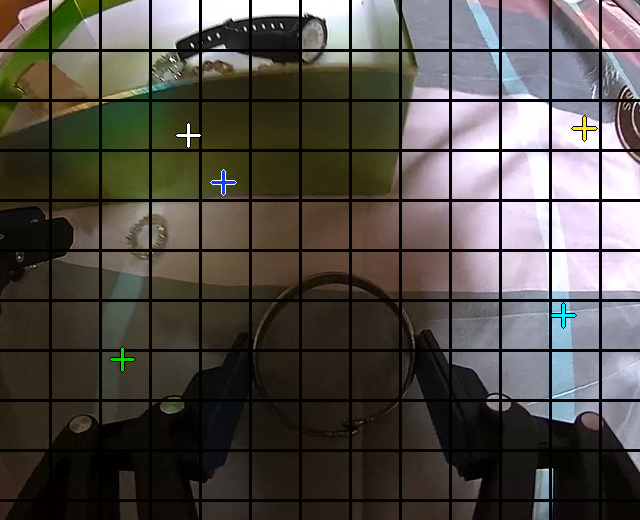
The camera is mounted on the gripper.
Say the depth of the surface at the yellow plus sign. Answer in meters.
0.171
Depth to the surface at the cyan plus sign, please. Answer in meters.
0.131
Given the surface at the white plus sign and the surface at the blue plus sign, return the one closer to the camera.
surface at the white plus sign
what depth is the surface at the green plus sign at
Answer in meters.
0.134
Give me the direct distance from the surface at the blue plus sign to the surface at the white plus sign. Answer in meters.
0.034
